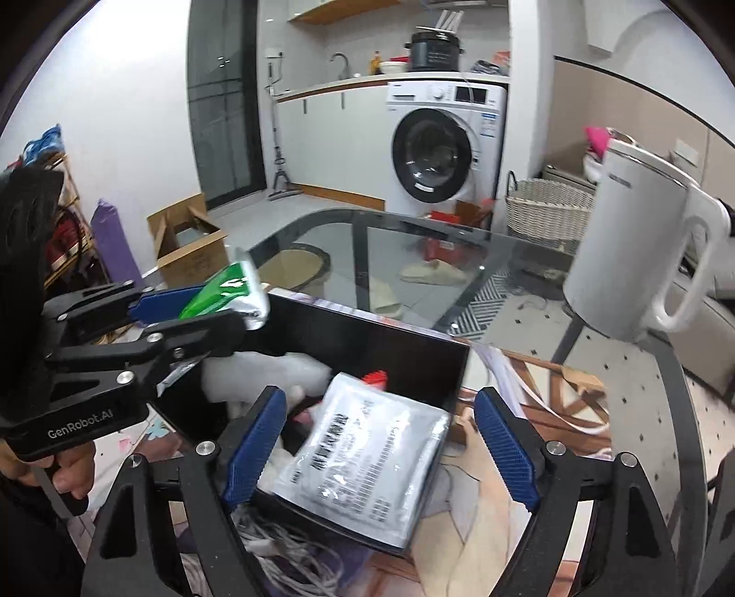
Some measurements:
How far from the camera would you say the spot at pixel (316, 414) is, in centimetres? Digits only.

15.5

What is the depth value of the spot at pixel (213, 306), in centimetres? Digits only.

13.4

As seen in the photo, which lies farther from the camera: the spot at pixel (577, 357) or the spot at pixel (517, 424)?

spot at pixel (577, 357)

From this vantage point, how far off is the spot at pixel (341, 113), in centimetres? Digits only.

144.6

